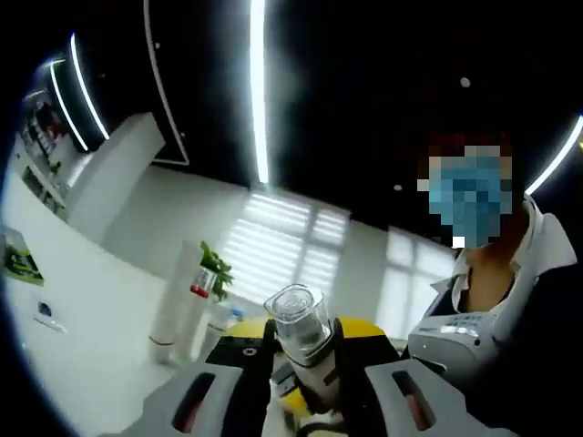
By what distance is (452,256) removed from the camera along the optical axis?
290.1cm

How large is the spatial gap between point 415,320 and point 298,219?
2.439 m

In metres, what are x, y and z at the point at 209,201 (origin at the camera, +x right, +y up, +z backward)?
(-1.485, 0.472, -2.895)

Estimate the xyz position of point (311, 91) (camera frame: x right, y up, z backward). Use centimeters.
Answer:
(12.0, 148.5, -167.4)

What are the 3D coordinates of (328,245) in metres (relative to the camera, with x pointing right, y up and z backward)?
(0.407, -0.219, -2.819)

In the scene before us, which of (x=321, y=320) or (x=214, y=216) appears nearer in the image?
(x=321, y=320)

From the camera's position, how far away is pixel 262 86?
1434 millimetres

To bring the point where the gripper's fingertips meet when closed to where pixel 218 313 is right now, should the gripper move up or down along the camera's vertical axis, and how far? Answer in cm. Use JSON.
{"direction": "down", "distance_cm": 8.1}

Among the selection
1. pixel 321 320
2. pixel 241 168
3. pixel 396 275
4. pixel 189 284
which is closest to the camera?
pixel 321 320

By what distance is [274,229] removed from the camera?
9.305 ft

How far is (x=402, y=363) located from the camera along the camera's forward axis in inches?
2.03

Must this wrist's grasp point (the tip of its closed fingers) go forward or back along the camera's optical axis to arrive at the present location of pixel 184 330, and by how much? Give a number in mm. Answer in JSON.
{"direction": "forward", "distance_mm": 116}

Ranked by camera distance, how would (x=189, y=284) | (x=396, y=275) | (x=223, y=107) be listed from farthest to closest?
(x=396, y=275)
(x=223, y=107)
(x=189, y=284)

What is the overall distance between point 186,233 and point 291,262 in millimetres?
1668

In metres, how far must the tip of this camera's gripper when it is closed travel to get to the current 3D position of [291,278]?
2.497

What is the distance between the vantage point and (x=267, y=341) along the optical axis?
0.273 feet

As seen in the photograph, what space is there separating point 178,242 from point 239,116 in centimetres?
200.8

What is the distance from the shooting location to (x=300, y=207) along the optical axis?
10.039 feet

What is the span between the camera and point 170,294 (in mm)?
201

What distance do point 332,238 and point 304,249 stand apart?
47.4 cm

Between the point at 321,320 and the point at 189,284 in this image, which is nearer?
the point at 321,320

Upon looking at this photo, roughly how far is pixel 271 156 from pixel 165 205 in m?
2.022

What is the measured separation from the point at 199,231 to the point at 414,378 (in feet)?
9.983

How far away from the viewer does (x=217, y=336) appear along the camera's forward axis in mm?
247

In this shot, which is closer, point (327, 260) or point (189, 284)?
point (189, 284)

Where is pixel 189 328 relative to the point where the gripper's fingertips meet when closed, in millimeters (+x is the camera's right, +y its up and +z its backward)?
(-179, -108, -122)

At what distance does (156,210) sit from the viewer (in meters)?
2.663
